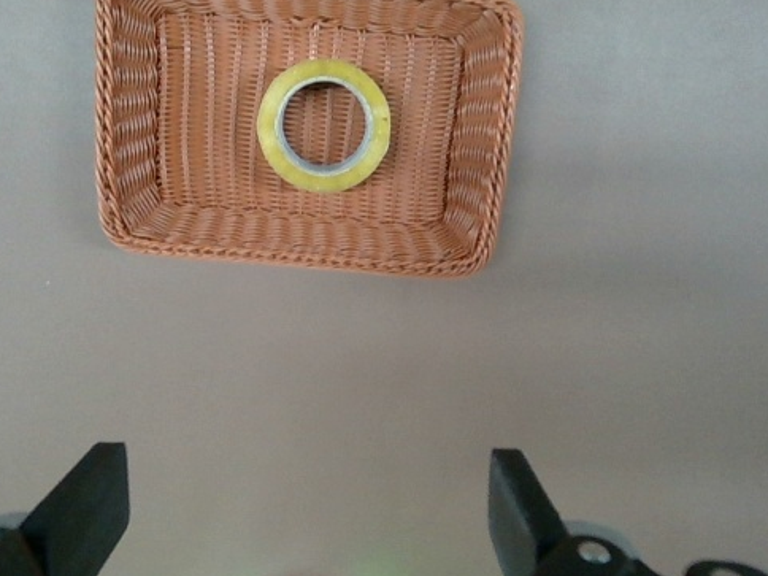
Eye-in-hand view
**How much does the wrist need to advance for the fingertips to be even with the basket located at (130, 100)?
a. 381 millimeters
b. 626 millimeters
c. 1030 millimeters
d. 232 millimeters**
a.

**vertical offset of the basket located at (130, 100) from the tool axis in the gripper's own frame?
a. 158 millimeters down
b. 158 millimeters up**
b.

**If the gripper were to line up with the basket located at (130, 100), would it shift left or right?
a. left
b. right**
a.

